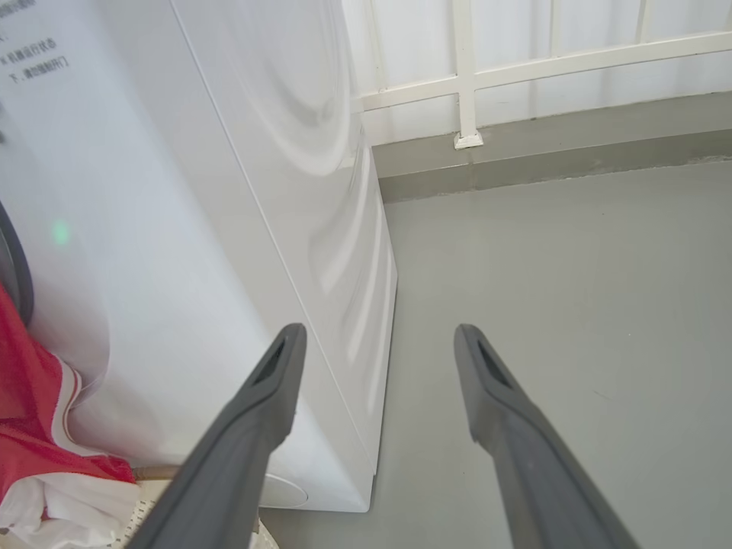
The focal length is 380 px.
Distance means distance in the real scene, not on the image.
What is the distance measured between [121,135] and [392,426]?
464 mm

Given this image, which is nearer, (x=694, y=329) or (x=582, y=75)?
(x=694, y=329)

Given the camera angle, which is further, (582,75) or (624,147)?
(582,75)

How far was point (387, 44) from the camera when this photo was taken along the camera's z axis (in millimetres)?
1052

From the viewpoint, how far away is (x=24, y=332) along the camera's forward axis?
260 mm

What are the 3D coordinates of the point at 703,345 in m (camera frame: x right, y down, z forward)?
(0.472, 0.099, 0.503)

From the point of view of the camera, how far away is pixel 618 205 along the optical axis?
32.20 inches

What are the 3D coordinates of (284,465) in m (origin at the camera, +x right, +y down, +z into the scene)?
(-0.079, 0.183, 0.343)

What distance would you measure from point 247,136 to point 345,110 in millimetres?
275

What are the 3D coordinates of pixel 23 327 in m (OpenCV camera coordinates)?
(-0.246, 0.038, 0.259)

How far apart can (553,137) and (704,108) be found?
38.6cm

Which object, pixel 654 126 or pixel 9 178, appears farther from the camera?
pixel 654 126

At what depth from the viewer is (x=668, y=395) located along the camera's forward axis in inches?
18.05

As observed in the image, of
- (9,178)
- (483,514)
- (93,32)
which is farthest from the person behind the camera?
(483,514)

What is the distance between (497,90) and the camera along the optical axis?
113.2 centimetres

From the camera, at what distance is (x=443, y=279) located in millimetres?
744

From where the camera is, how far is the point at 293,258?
0.276 m

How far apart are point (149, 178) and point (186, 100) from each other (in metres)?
0.041

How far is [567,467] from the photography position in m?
0.061

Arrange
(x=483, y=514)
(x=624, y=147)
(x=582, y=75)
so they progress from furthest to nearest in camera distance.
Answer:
(x=582, y=75) → (x=624, y=147) → (x=483, y=514)

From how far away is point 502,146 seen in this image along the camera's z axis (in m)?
1.040

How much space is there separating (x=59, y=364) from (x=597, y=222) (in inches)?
35.46
